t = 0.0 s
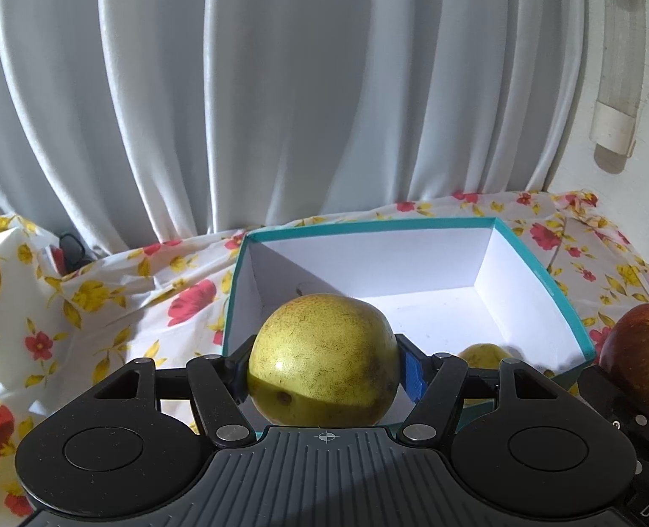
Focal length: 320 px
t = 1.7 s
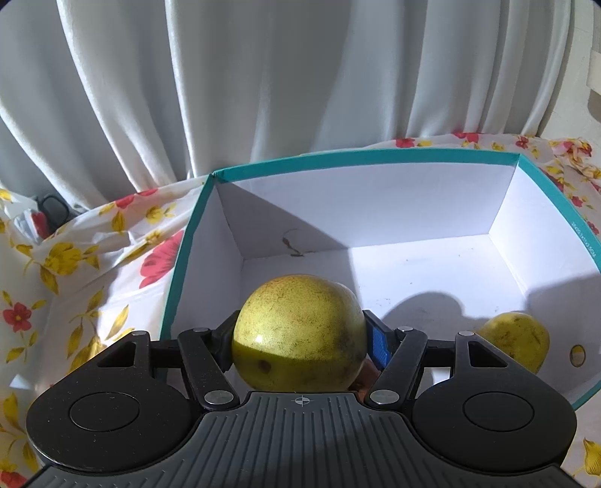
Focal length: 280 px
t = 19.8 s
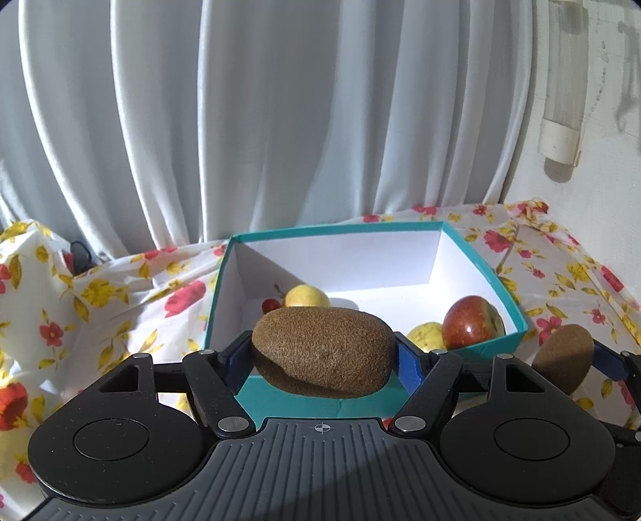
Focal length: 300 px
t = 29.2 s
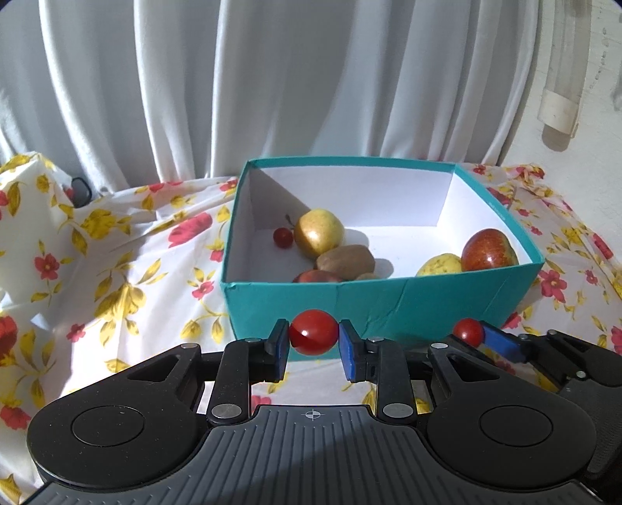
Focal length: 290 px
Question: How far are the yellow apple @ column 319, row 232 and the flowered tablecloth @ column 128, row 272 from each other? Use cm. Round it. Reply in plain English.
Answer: The yellow apple @ column 319, row 232 and the flowered tablecloth @ column 128, row 272 are 26 cm apart.

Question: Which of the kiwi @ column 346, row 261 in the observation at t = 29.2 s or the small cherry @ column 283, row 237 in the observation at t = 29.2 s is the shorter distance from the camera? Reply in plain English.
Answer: For the kiwi @ column 346, row 261 in the observation at t = 29.2 s versus the small cherry @ column 283, row 237 in the observation at t = 29.2 s, closer to the camera is the kiwi.

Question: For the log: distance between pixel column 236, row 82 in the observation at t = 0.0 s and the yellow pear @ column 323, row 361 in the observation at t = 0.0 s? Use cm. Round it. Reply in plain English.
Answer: The segment joining pixel column 236, row 82 in the observation at t = 0.0 s and the yellow pear @ column 323, row 361 in the observation at t = 0.0 s has a length of 37 cm.

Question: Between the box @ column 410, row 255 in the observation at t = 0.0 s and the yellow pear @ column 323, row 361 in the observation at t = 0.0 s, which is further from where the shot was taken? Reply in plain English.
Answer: Of the yellow pear @ column 323, row 361 in the observation at t = 0.0 s and the box @ column 410, row 255 in the observation at t = 0.0 s, the one with the larger depth is the box.

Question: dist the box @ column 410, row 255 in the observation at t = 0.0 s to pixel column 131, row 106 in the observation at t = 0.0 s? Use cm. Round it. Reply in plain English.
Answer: As the crow flies, the box @ column 410, row 255 in the observation at t = 0.0 s to pixel column 131, row 106 in the observation at t = 0.0 s is 39 cm.

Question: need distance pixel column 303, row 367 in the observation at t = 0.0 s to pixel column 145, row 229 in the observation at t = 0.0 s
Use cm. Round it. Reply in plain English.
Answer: The segment joining pixel column 303, row 367 in the observation at t = 0.0 s and pixel column 145, row 229 in the observation at t = 0.0 s has a length of 48 cm.

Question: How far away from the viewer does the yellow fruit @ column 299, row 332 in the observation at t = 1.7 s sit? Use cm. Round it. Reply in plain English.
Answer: The camera sees the yellow fruit @ column 299, row 332 in the observation at t = 1.7 s at a depth of 10 cm.

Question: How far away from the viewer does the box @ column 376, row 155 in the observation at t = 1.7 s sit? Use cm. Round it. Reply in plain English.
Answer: Along the camera's viewing axis, the box @ column 376, row 155 in the observation at t = 1.7 s is 21 cm out.

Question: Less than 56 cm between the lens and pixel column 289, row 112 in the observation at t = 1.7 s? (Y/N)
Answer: Y

